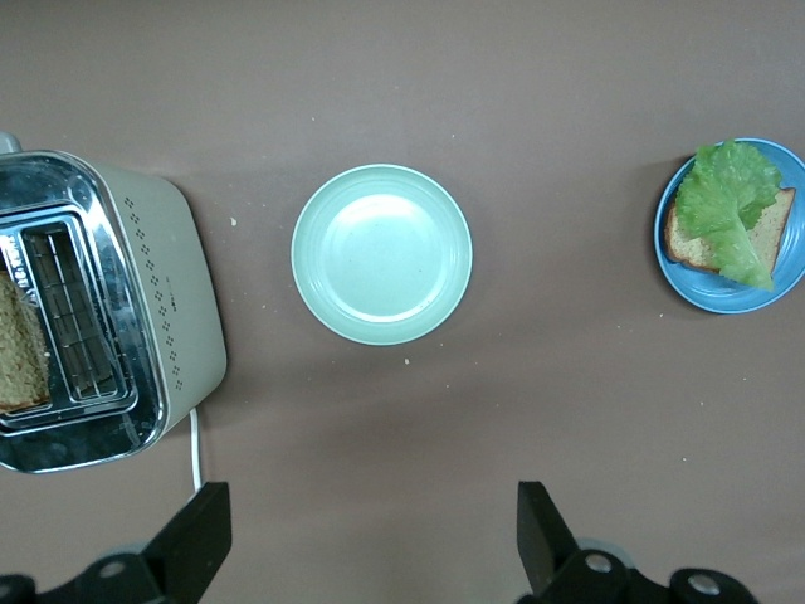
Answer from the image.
Q1. The plate located at (x=381, y=248) or the toaster located at (x=102, y=246), farther from camera? Return JSON.
A1. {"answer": "plate"}

Q2. Determine whether the plate located at (x=381, y=248) is narrower than 90 mm. Return JSON.
A2. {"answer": false}

Q3. Estimate, in the real 3D scene, the distance from the toaster located at (x=102, y=246) to the plate located at (x=381, y=248). (in millimetres) Return JSON.
A3. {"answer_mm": 276}

